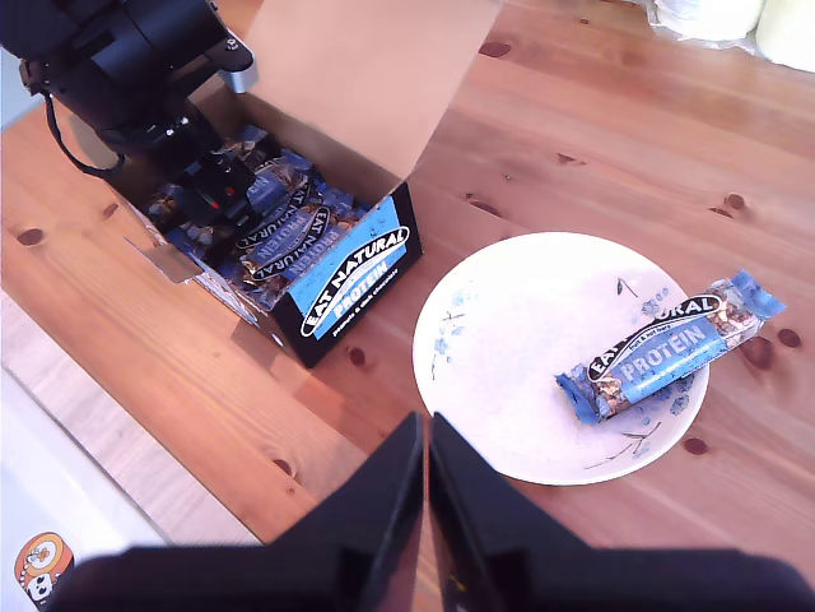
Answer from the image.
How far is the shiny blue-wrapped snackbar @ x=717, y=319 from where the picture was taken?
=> about 354 mm
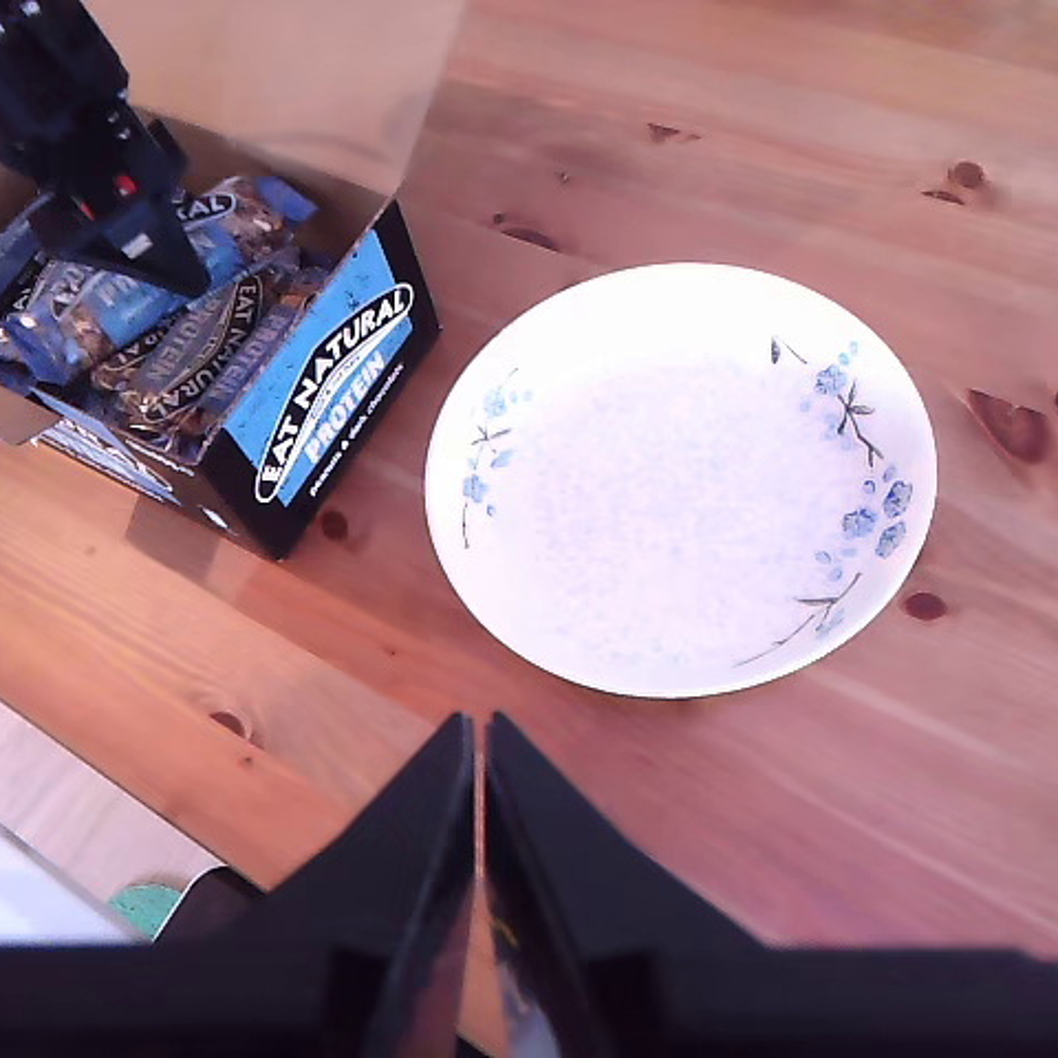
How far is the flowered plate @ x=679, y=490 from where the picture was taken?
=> about 414 mm
